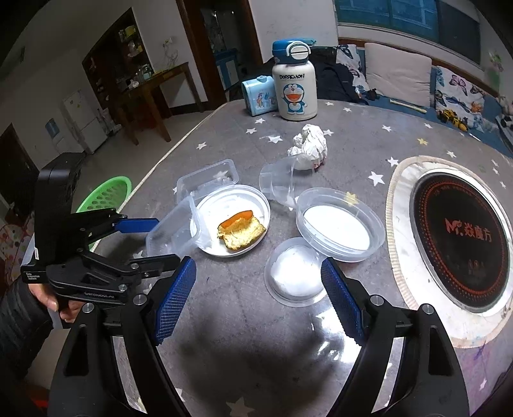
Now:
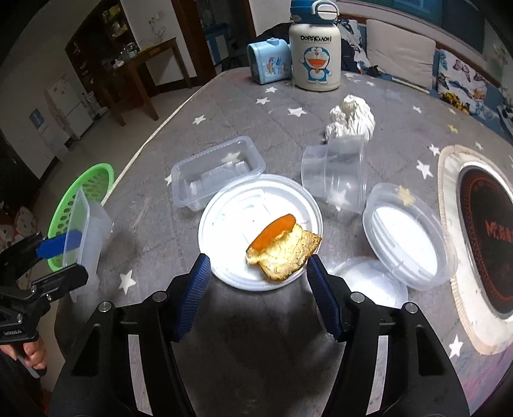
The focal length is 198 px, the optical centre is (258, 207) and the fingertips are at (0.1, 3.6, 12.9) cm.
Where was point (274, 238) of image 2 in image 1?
[234, 222]
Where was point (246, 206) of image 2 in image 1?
[225, 206]
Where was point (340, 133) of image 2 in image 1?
[294, 154]
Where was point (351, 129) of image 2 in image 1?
[302, 150]
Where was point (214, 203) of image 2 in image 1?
[203, 204]
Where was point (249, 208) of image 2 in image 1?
[226, 208]
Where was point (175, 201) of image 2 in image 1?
[178, 202]
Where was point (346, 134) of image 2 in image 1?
[299, 154]
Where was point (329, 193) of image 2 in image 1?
[285, 198]
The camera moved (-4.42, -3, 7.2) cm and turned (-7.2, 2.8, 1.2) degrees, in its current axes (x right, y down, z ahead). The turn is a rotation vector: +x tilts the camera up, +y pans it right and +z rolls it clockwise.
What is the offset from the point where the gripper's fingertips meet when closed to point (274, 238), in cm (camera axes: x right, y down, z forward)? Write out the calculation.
Match in image 1: (234, 222)
Lens distortion: small
With the camera's turn undone = (234, 222) rotated by (7.2, -2.8, -1.2) degrees = (224, 198)
Disparity in x = 224 − 274 = -50 px
Pixels from centre = 224 − 258 = -34 px
Depth = (focal length × move right − pixels from centre × move ahead) / disparity = (198 × (-4.42) − (-34) × 7.2) / (-50) = (-875.16 − (-244.8)) / (-50) = -630.36 / (-50) = 12.6 cm
Right of the camera = (x − centre x) × depth / focal length = (274 − 258) × 12.6 / 198 = 1.0 cm
Down from the camera = (y − centre y) × depth / focal length = (238 − 207) × 12.6 / 198 = 2.0 cm
From the fingertips = (right, down, depth) − fingertips = (1.0, 2.0, 12.6) − (0.1, 3.6, 12.9) = (0.9, -1.6, -0.3) cm
Would the fingertips close on that exact spot? maybe
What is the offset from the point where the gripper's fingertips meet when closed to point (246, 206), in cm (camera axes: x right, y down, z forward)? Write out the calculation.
Match in image 1: (225, 206)
Lens distortion: small
With the camera's turn undone = (225, 206) rotated by (7.2, -2.8, -1.2) degrees = (214, 182)
Disparity in x = 214 − 246 = -32 px
Pixels from centre = 214 − 258 = -44 px
Depth = (focal length × move right − pixels from centre × move ahead) / disparity = (198 × (-4.42) − (-44) × 7.2) / (-32) = (-875.16 − (-316.8)) / (-32) = -558.36 / (-32) = 17.4 cm
Right of the camera = (x − centre x) × depth / focal length = (246 − 258) × 17.4 / 198 = -1.1 cm
Down from the camera = (y − centre y) × depth / focal length = (206 − 207) × 17.4 / 198 = -0.1 cm
From the fingertips = (right, down, depth) − fingertips = (-1.1, -0.1, 17.4) − (0.1, 3.6, 12.9) = (-1.2, -3.7, 4.5) cm
Would the fingertips close on that exact spot? no
